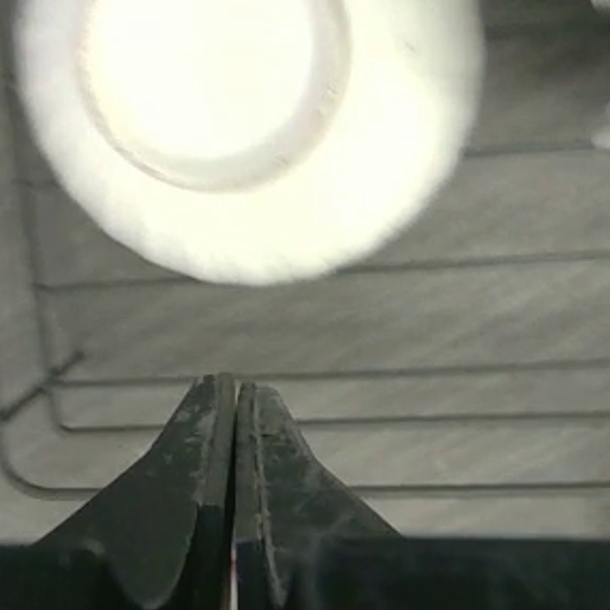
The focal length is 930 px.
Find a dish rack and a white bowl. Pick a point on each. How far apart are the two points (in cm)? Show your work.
Dish rack: at (414, 352), depth ≈ 28.5 cm
White bowl: at (249, 41), depth ≈ 19.1 cm
Offset across the image ≈ 8.8 cm
Depth offset = 28.5 - 19.1 = 9.4 cm
Straight-line distance = √(offset across the image² + depth offset²) = √(8.8² + 9.4²) = 12.9 cm
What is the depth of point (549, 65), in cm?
26.0
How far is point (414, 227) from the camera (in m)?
0.276
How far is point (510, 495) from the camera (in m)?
0.291
